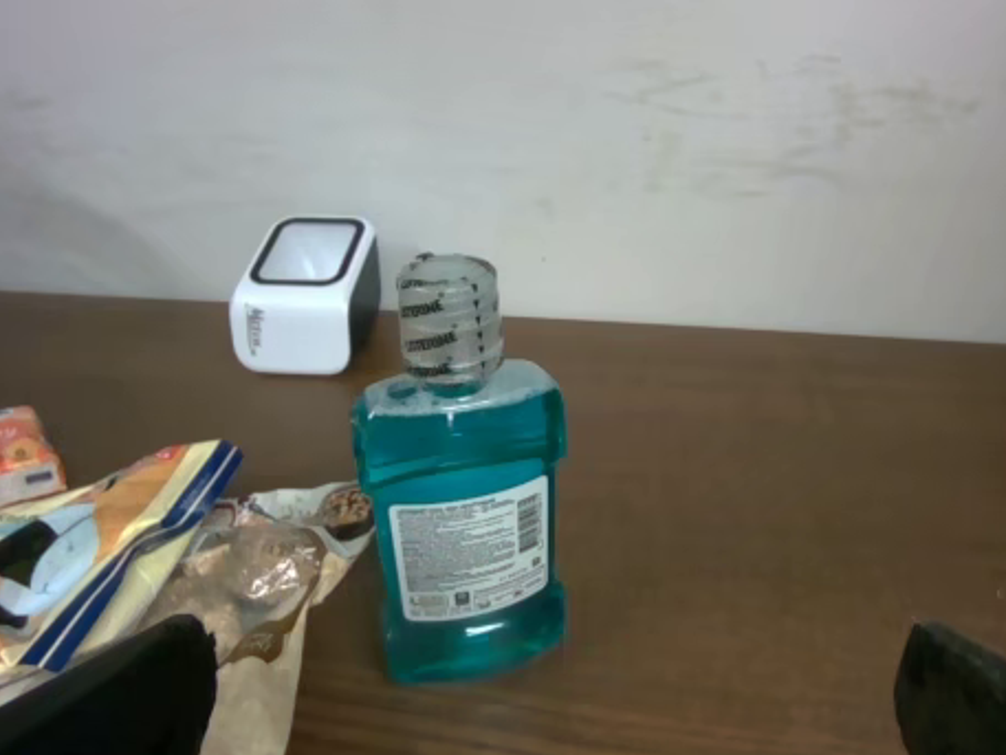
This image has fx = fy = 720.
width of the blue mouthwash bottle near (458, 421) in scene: 71 mm
